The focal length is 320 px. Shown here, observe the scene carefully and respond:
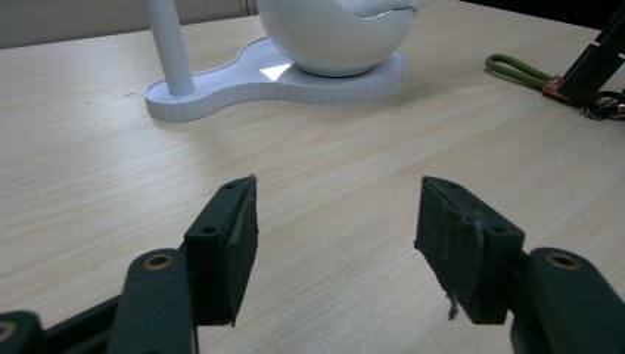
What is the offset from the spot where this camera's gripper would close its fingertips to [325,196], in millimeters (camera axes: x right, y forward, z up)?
(-2, 71, -4)

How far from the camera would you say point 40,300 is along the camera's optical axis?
132mm

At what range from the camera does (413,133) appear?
240 millimetres

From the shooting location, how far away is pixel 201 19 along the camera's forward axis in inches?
59.45

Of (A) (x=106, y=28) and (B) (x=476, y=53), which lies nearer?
(B) (x=476, y=53)

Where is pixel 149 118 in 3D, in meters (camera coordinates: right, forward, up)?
(-0.128, 0.250, 0.046)

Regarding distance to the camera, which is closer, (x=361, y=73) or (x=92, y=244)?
(x=92, y=244)

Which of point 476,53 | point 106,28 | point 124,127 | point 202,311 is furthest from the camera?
point 106,28

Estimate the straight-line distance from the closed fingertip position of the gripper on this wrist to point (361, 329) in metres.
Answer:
0.055

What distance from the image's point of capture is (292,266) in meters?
0.148

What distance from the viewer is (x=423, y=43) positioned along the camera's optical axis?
40.5 cm

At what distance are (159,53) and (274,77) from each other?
3.59 inches

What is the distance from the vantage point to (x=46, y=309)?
12.9 cm

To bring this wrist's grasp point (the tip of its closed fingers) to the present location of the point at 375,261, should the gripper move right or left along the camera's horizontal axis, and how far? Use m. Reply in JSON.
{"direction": "right", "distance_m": 0.020}

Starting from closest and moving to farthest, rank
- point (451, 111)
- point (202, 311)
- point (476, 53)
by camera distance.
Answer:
point (202, 311), point (451, 111), point (476, 53)

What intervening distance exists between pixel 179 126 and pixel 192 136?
20 mm

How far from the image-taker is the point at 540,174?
0.671ft

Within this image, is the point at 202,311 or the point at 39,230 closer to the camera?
the point at 202,311

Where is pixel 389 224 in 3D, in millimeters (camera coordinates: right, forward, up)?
(41, 169, -25)

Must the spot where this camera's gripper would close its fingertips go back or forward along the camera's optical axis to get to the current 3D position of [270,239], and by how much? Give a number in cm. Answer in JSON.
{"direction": "forward", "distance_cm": 4.6}

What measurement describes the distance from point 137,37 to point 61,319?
1.310 feet

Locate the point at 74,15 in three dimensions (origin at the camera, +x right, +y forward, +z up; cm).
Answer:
(-94.5, 126.0, 64.2)

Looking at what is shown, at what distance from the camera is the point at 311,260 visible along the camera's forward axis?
0.151 m

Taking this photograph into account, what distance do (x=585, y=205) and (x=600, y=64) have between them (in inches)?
5.55

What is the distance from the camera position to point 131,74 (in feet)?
1.043

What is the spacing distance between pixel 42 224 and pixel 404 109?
25.4 centimetres

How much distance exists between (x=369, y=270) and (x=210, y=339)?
0.072 meters
